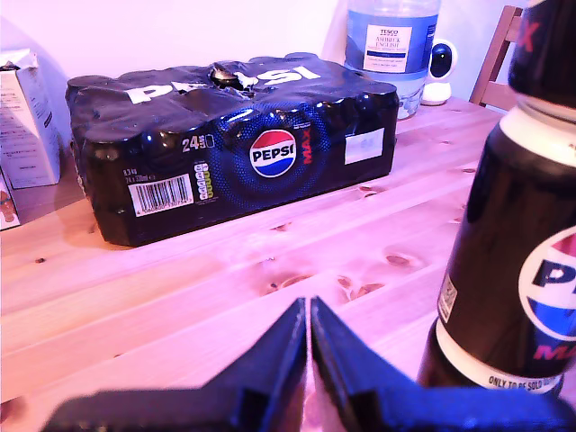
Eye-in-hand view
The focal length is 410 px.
(1) From this vantage point, how far off is the bottom can located at (517, 269) in cm? No need to be exact. Write numbers in words.
Solution: Fifteen centimetres
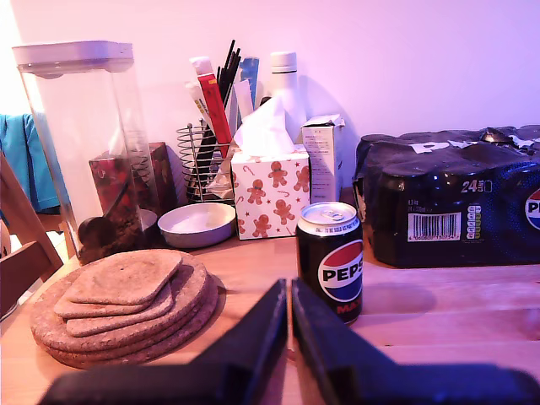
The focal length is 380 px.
(2) From this vantage point, how far off is the tissue box located at (270, 190) in cm? No need to be exact. Write numbers in words.
Solution: Fifty-four centimetres
